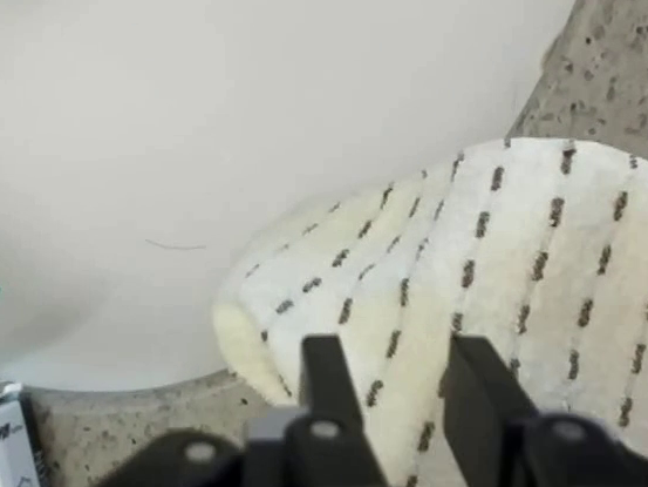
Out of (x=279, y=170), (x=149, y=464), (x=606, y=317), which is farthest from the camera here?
(x=279, y=170)

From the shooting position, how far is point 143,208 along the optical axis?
328 millimetres

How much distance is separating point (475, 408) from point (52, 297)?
223mm

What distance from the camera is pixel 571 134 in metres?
0.316

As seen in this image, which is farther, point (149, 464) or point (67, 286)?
point (67, 286)

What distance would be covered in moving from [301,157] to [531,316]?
102 mm

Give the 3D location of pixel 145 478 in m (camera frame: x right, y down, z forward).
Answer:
(-0.024, 0.031, 0.111)

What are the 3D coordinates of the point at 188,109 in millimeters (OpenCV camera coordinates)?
(-53, -51, 330)

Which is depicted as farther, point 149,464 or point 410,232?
point 410,232

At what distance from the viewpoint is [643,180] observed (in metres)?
0.297

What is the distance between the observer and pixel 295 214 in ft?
1.080

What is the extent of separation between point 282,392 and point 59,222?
111mm

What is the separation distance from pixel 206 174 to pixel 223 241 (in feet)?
0.086

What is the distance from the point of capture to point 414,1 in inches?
13.01

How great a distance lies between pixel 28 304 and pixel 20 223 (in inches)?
1.26

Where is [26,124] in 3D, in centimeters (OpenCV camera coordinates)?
(-11.8, -4.7, 33.3)

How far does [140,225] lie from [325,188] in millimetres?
73

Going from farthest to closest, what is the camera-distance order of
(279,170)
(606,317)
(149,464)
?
(279,170), (606,317), (149,464)

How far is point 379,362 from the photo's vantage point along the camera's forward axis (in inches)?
11.69

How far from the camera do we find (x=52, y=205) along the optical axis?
0.329 m

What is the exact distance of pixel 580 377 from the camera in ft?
0.962

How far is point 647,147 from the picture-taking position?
318mm
